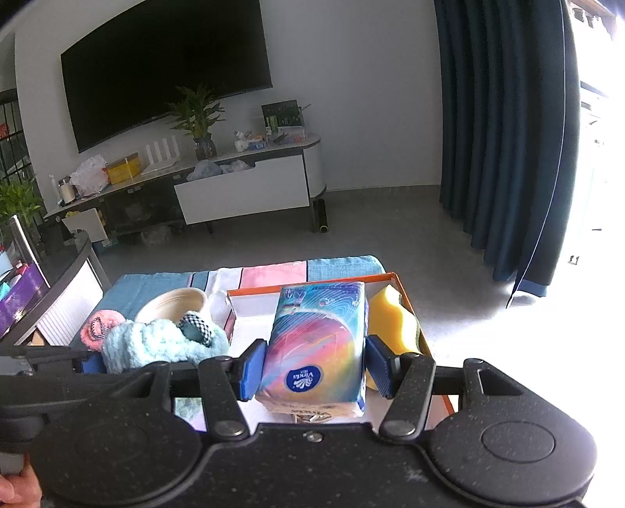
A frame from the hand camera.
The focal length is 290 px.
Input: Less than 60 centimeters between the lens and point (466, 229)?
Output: nope
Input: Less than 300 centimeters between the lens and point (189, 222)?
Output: yep
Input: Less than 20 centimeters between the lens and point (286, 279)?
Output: nope
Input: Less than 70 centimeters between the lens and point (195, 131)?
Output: nope
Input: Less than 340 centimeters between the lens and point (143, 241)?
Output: yep
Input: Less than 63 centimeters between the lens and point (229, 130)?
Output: nope
